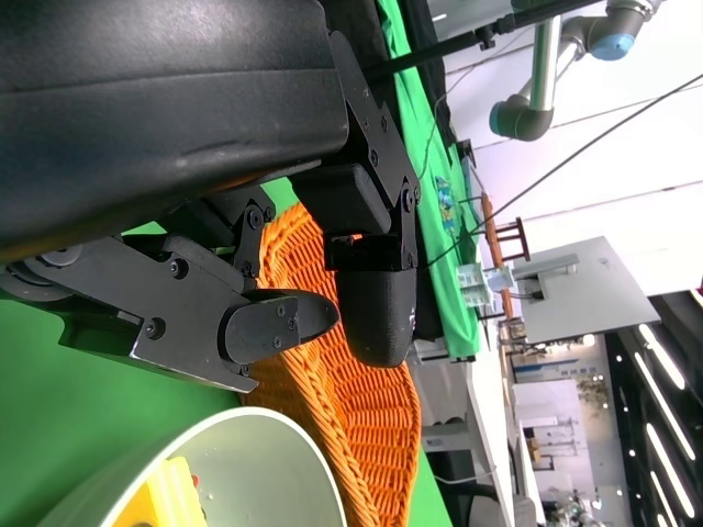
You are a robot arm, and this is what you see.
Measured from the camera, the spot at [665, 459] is 170.6 inches away.
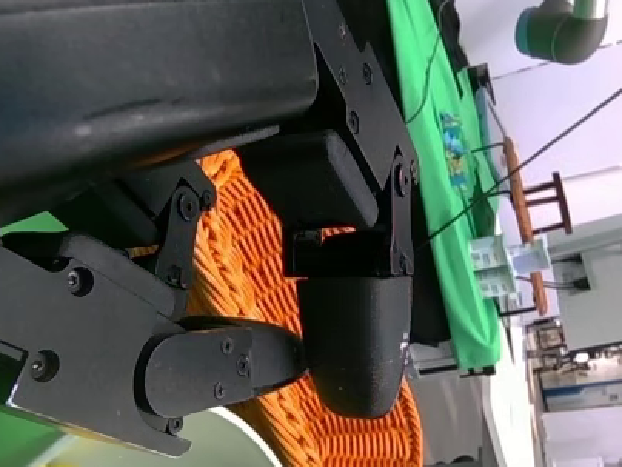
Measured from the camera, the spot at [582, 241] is 58.7 inches away.
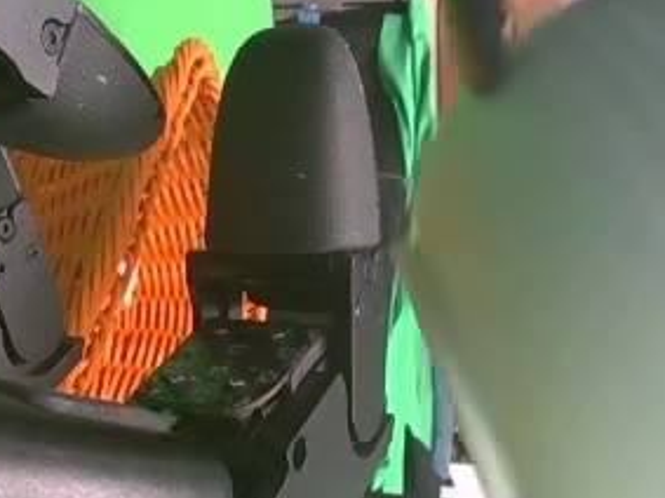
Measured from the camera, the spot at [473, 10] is 10.0 inches away.
